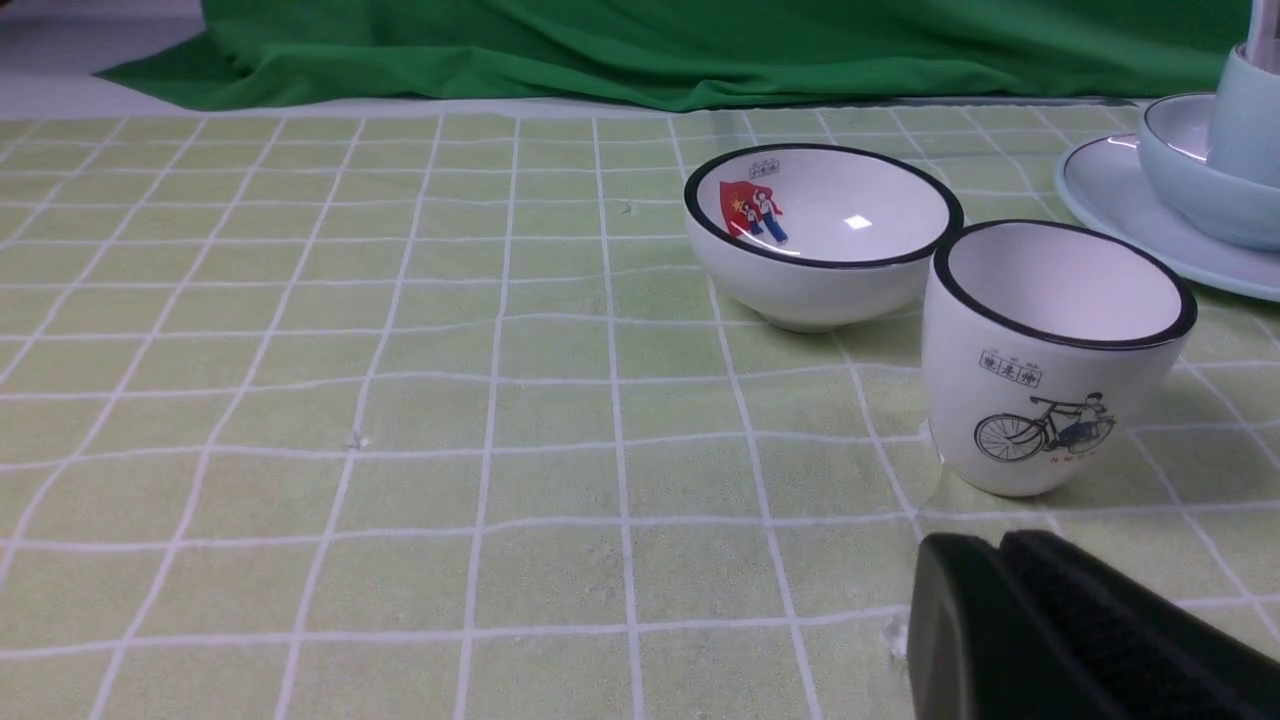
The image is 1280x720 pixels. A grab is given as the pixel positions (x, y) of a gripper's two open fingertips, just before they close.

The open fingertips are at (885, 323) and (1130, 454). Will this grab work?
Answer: Yes

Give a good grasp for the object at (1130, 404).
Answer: [[899, 314], [1184, 397]]

